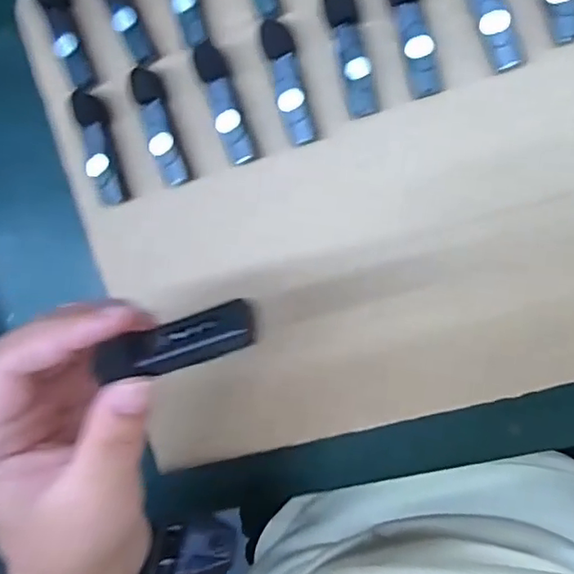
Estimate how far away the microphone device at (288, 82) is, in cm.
30.4
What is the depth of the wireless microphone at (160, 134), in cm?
31.7
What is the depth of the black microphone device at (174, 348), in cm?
19.7
